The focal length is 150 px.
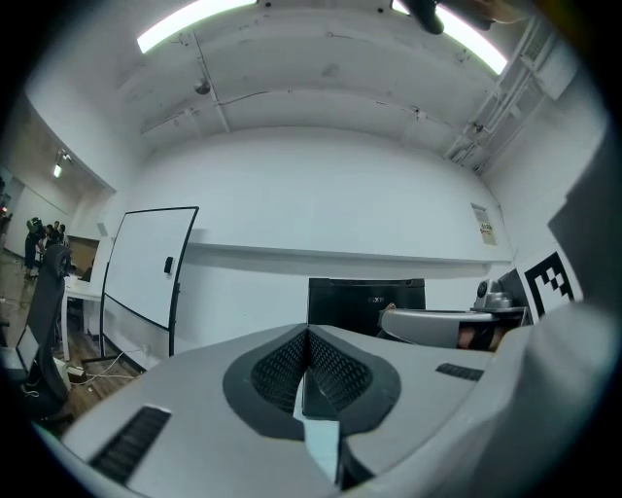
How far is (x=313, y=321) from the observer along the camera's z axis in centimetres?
40.0

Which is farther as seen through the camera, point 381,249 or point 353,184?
point 353,184

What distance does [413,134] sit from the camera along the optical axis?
1.39 meters

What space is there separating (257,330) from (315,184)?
4.060 feet

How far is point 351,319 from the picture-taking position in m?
0.40

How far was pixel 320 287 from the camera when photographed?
0.43 meters

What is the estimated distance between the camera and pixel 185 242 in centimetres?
82.5

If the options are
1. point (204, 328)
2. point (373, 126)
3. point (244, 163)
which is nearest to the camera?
point (204, 328)

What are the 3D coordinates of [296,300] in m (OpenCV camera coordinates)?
(-0.105, 0.365, 1.031)

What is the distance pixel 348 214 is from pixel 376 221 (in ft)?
0.76

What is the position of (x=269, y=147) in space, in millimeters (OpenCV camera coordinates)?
(-440, -1081, 1336)

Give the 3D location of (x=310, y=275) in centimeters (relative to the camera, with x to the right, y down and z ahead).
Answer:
(-0.7, 19.4, 108.5)

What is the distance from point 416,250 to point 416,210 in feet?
1.32

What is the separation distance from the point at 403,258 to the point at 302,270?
2.619 ft

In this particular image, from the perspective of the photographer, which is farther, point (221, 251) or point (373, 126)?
point (373, 126)

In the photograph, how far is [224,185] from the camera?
45.82 inches

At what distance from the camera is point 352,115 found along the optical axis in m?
1.31

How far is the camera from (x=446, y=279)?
1081 mm

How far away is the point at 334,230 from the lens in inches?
41.26

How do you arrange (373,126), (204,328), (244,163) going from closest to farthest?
(204,328) → (244,163) → (373,126)

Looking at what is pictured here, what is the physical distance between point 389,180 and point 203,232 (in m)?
1.71

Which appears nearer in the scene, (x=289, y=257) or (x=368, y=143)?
(x=289, y=257)

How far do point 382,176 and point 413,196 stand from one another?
1.176ft
